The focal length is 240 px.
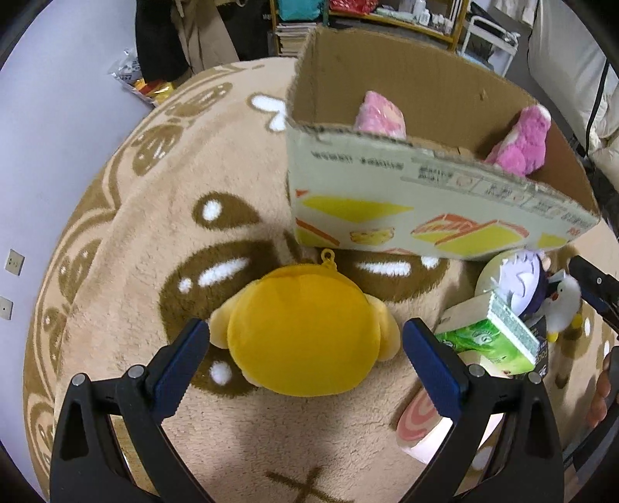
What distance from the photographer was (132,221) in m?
0.18

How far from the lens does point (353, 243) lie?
0.16 meters

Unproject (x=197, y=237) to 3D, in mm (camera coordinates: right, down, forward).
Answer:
(-88, -12, 180)

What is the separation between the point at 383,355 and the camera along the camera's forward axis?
5.12 inches

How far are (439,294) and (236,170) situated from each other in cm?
20.2

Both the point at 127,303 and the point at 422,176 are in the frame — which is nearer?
the point at 422,176

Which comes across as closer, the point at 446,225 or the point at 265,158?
the point at 446,225

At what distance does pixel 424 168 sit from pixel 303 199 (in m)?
0.06

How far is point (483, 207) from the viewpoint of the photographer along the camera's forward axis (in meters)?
0.10

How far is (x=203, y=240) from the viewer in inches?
7.07

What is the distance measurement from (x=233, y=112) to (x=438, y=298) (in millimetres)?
284

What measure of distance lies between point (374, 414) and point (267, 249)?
0.15 m

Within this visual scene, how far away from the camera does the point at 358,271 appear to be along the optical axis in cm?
17.5

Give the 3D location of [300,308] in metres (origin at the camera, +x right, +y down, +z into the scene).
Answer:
(-0.003, 0.029, 0.121)

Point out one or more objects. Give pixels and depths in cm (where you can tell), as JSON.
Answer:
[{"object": "pink roll", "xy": [381, 115], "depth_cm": 16.7}, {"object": "round yellow plush", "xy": [302, 332], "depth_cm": 11.6}, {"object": "green tissue pack", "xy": [491, 341], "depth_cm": 10.5}, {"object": "pink plush", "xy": [522, 142]}, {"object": "cardboard box", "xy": [387, 209], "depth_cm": 11.4}, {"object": "pink-and-white roll", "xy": [421, 430], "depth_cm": 10.0}]

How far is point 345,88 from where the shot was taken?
0.580 feet

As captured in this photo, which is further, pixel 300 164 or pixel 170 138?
pixel 170 138

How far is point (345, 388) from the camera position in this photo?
123 millimetres
